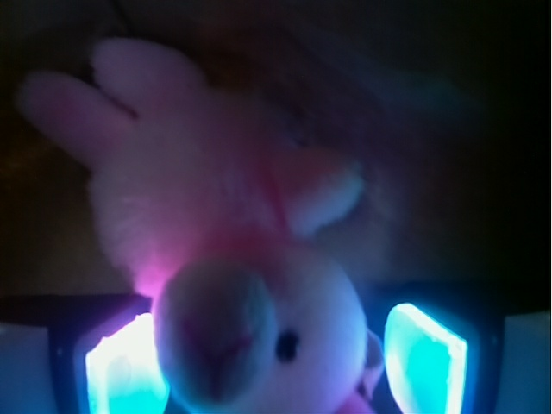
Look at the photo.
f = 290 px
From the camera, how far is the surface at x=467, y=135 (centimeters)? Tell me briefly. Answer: About 8.8 centimetres.
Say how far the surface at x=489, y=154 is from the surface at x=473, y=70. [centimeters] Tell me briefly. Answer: About 2.8 centimetres apart.
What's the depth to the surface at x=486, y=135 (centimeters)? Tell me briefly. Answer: 8.8 centimetres or so.
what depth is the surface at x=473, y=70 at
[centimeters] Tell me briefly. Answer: Maybe 8.6 centimetres.
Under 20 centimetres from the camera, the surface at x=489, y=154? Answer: Yes.
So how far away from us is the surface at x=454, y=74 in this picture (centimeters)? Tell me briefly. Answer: Somewhere near 8.7 centimetres.
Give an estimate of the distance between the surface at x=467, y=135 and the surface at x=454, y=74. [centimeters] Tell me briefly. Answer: Roughly 2.0 centimetres.
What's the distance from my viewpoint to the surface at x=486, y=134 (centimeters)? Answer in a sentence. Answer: The surface at x=486, y=134 sits about 8.7 centimetres away.
